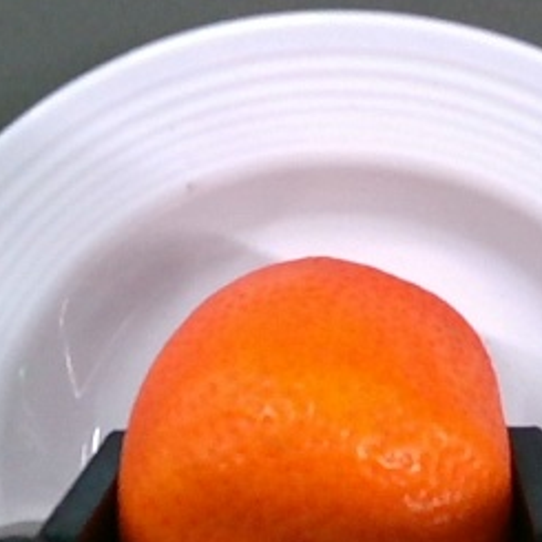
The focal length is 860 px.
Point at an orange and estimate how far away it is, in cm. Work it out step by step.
Location: (315, 472)
Edge pixels: (120, 480), (509, 480)
Size in pixels = 509 − 120 = 389 px
Actual size ≈ 5.9 cm
Depth = focal length × actual size ÷ size in pixels = 860 × 5.9 ÷ 389 = 13.0 cm
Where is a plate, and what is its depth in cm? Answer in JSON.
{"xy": [332, 107], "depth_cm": 18.0}
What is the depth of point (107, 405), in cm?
20.2
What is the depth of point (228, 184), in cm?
18.7
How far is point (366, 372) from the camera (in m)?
0.127
